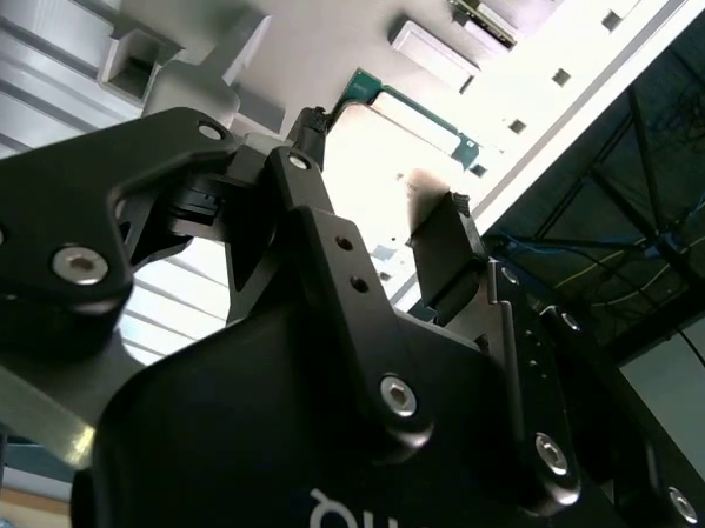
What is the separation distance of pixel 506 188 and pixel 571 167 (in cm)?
101.2

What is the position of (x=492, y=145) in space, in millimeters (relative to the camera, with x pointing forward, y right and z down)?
(331, 99, -84)

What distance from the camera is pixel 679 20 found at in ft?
0.929

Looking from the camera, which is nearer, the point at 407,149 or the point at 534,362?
the point at 534,362

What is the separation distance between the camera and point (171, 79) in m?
0.157

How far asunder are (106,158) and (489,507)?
0.282ft

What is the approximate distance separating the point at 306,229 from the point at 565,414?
0.194 feet

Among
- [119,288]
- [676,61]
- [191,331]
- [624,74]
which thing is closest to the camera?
[119,288]

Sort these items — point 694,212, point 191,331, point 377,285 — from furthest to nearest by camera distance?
1. point 694,212
2. point 191,331
3. point 377,285

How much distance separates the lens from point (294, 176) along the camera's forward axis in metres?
0.106

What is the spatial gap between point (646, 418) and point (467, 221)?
70 millimetres

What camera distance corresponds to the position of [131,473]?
5.1 centimetres

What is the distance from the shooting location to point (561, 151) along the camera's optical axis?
1.093ft

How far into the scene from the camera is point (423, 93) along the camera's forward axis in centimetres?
29.9

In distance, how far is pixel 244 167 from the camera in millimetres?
111

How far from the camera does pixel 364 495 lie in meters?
0.062

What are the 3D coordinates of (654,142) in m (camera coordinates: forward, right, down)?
(1.209, 0.785, -0.315)

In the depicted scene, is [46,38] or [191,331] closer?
[46,38]

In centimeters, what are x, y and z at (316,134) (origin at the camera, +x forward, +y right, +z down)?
(13.5, -1.1, -3.8)

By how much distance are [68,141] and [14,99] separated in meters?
0.291

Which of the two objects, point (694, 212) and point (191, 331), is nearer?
point (191, 331)

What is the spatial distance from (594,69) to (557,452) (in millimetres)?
299

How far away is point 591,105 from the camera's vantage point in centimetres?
31.3
